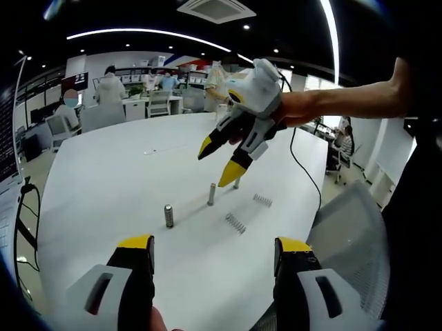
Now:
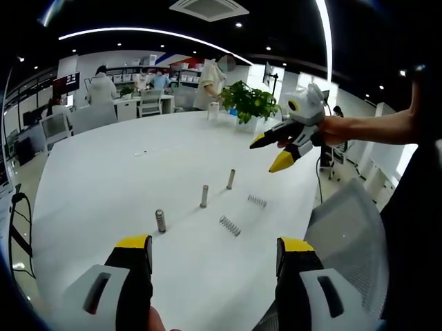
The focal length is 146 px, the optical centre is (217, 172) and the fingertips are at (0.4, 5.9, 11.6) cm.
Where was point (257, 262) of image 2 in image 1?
[259, 260]
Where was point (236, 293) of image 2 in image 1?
[237, 292]
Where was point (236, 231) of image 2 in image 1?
[241, 229]
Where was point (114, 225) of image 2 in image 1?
[120, 221]
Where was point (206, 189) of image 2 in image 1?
[214, 187]
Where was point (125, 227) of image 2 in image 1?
[132, 223]
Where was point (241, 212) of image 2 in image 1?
[246, 210]
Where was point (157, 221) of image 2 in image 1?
[166, 215]
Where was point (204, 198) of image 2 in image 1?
[211, 196]
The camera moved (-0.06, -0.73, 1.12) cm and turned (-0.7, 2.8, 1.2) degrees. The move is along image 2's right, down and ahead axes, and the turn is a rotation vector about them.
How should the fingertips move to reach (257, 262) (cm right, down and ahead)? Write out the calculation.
In image 1: (259, 260)
Lens distortion: too large to triangulate
Depth by eye ≈ 22.7 cm
Right of the camera ≈ 7.5 cm
Down from the camera ≈ 16.8 cm
Offset = (right, down, depth) - fingertips = (7.5, 16.8, 22.7) - (0.4, 5.9, 11.6) = (7.1, 10.9, 11.1) cm
Between the fingers? no
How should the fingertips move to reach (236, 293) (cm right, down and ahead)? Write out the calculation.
In image 1: (237, 292)
Lens distortion: too large to triangulate
Depth by eye ≈ 17.3 cm
Right of the camera ≈ 3.0 cm
Down from the camera ≈ 19.5 cm
Offset = (right, down, depth) - fingertips = (3.0, 19.5, 17.3) - (0.4, 5.9, 11.6) = (2.6, 13.6, 5.7) cm
Between the fingers? no
